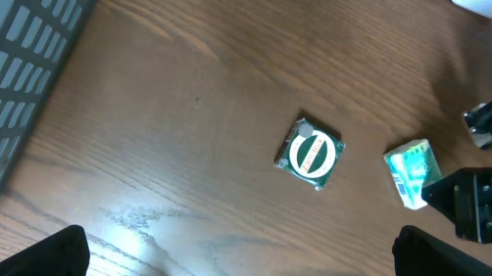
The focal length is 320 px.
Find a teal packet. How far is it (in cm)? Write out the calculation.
Pixel: (411, 161)
Endpoints: (395, 182), (437, 165)
Apparent span = sqrt((437 - 395)^2 + (182 - 165)^2) = 45 px
Physical span ≈ 5.4 cm
Depth = focal length * physical span / apparent span = 320 * 5.4 / 45 = 38.4 cm
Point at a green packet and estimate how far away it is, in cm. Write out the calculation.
Pixel: (311, 151)
Endpoints: (285, 139), (333, 167)
Apparent span = sqrt((333 - 285)^2 + (167 - 139)^2) = 56 px
Physical span ≈ 6.7 cm
Depth = focal length * physical span / apparent span = 320 * 6.7 / 56 = 38.3 cm
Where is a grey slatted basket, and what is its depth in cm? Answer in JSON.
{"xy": [8, 4], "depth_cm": 21.0}
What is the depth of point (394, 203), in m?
0.415
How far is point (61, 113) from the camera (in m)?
0.368
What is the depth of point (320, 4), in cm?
40.6
